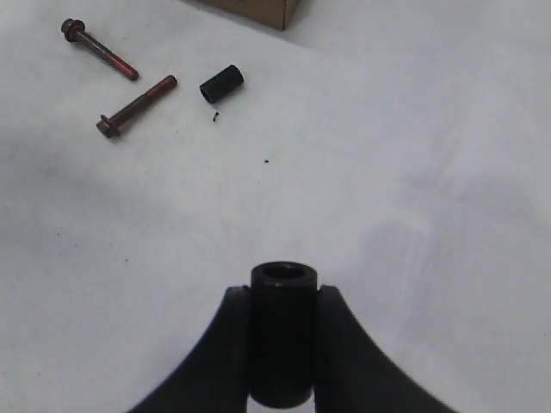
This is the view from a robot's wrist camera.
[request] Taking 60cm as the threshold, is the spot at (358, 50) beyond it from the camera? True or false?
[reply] False
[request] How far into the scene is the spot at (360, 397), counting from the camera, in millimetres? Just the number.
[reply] 68
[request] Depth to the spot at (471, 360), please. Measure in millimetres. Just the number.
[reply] 305
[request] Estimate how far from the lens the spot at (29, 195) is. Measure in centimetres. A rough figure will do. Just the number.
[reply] 32
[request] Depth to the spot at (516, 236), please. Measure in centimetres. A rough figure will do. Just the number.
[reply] 33
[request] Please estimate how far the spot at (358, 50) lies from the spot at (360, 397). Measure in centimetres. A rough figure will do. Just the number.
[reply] 34
